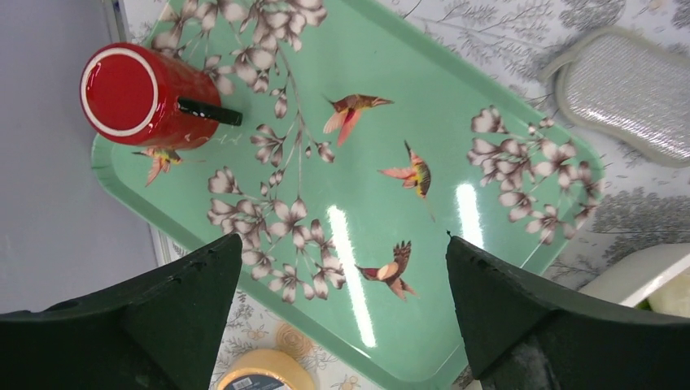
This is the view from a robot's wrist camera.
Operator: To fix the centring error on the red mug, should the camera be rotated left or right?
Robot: left
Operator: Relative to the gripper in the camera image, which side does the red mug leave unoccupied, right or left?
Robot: right
